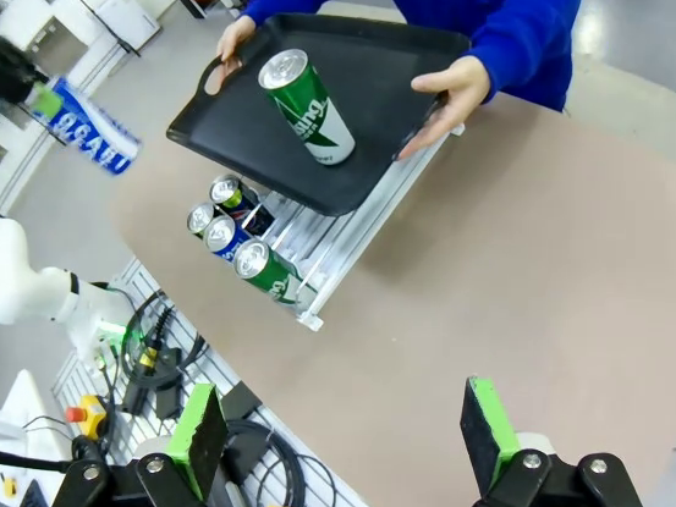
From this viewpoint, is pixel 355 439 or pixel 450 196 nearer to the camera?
pixel 355 439

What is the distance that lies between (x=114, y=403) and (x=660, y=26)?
2546 millimetres

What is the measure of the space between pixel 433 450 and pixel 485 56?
459 millimetres

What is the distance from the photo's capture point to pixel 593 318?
0.462 metres

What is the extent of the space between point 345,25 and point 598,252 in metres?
0.478

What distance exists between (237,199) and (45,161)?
4.014 meters

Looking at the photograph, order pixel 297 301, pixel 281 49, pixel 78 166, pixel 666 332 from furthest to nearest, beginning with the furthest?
pixel 78 166 → pixel 281 49 → pixel 297 301 → pixel 666 332

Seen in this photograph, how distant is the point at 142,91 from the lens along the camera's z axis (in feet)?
10.302

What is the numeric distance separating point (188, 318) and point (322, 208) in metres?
0.364

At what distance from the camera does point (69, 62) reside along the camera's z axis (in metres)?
3.423

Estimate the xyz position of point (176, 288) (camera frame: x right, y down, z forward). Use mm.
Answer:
(-289, 64, 761)

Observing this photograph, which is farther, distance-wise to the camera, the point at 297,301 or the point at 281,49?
the point at 281,49

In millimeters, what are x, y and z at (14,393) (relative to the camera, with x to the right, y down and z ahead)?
(-935, 403, 995)

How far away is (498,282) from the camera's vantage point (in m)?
0.532

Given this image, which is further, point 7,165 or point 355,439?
point 7,165

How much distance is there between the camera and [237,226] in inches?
22.13

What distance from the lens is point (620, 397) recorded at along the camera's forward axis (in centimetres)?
41.3

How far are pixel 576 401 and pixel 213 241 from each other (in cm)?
48.5

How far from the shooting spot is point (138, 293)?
1.008 metres

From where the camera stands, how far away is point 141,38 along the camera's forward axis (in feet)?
11.781

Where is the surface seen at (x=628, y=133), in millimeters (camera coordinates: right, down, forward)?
(1119, -462, 1416)

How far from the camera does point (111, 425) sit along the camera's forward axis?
0.859 metres

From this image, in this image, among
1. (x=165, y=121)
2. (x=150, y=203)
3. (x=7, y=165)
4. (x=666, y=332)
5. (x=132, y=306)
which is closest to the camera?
(x=666, y=332)
